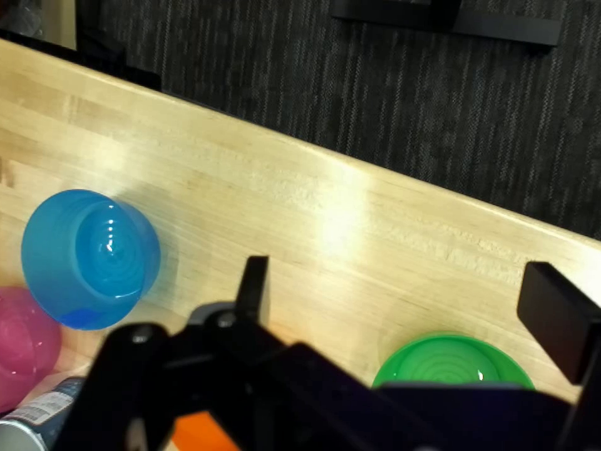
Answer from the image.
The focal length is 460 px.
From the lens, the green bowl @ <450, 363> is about 0.37 meters away.
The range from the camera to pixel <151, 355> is 0.10 meters.
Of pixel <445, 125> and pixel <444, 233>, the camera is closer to pixel <444, 233>.
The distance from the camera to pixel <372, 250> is 0.38 meters.
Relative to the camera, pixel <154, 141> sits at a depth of 0.41 meters.
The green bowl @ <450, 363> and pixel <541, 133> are 0.89 meters apart.
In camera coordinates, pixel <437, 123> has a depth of 1.12 meters.
